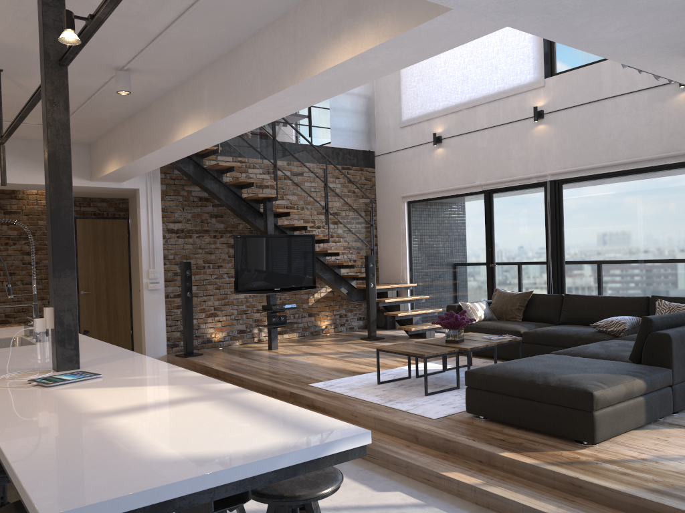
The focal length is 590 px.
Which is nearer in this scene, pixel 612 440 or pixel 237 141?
pixel 612 440

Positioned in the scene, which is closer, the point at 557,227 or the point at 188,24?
the point at 188,24

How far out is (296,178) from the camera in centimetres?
785

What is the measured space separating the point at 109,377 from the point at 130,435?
953 millimetres

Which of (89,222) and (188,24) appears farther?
(89,222)

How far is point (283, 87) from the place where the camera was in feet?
11.9

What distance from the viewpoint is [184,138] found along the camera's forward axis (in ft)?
16.2

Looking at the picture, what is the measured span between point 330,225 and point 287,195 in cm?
110

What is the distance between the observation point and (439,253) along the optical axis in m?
8.92

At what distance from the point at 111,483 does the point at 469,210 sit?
24.9ft

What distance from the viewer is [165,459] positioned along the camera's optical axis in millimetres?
1443

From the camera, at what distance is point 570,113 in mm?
7040

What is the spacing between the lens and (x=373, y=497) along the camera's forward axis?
11.2ft

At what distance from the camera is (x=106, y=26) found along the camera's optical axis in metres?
3.67

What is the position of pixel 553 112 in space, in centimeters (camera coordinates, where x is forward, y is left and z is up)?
(722, -257, 186)

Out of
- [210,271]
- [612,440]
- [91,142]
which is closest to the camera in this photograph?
[612,440]

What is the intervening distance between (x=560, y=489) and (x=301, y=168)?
5624 millimetres

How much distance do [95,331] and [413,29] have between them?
7665 millimetres

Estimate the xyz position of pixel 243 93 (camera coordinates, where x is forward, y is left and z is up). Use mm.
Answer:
(4034, 676, 1170)

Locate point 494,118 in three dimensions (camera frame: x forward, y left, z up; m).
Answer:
(7.93, -2.03, 1.97)

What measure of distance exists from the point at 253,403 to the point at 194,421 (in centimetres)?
25

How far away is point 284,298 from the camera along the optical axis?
29.0ft

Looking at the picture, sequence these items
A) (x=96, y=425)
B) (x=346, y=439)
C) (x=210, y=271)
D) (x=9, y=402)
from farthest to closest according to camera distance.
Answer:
1. (x=210, y=271)
2. (x=9, y=402)
3. (x=96, y=425)
4. (x=346, y=439)
